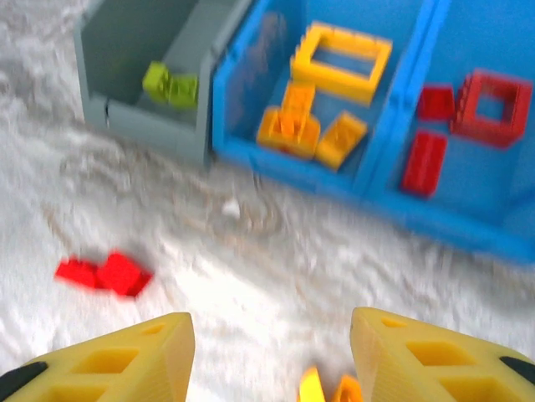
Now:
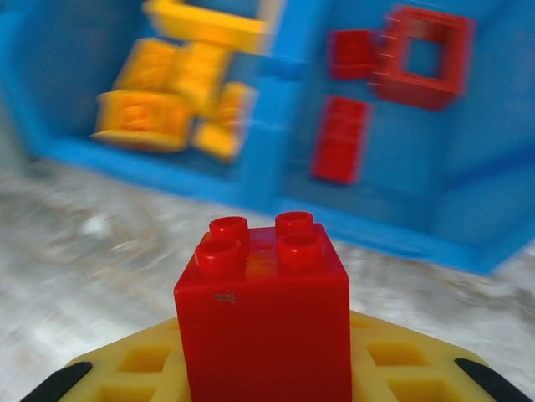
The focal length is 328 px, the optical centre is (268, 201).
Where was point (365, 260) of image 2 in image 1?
[440, 256]
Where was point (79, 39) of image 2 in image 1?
[253, 78]
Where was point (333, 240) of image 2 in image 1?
[414, 239]
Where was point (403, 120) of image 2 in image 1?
[474, 154]
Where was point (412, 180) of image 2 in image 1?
[481, 200]
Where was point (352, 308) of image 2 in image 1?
[427, 295]
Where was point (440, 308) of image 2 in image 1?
[503, 304]
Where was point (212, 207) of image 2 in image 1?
[320, 204]
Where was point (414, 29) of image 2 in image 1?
[486, 88]
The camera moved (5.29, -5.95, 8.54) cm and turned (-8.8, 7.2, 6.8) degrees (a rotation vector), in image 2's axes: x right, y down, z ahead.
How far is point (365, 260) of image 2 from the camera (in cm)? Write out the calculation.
In image 1: (440, 256)
Lens distortion: small
With the camera's turn undone = (440, 256) rotated by (8.8, -7.2, -6.8) degrees = (391, 187)
Shift in y = 187 - 260 = -73 px
Pixels from centre = 187 - 201 = -14 px
Depth = (focal length · move down - pixels from centre · move ahead) / shift = (328 · (-5.95) - (-14) · 8.54) / (-73) = (-1951.6 - (-119.56)) / (-73) = -1832.04 / (-73) = 25.1 cm
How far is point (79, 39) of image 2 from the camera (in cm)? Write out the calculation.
In image 1: (253, 78)
Lens distortion: small
With the camera's turn undone = (253, 78) rotated by (8.8, -7.2, -6.8) degrees = (189, 19)
Shift in x = 189 - 79 = 110 px
Pixels from centre = 189 - 268 = -79 px
Depth = (focal length · move right - pixels from centre · move ahead) / shift = (328 · 5.29 - (-79) · 8.54) / 110 = (1735.12 - (-674.66)) / 110 = 2409.78 / 110 = 21.9 cm
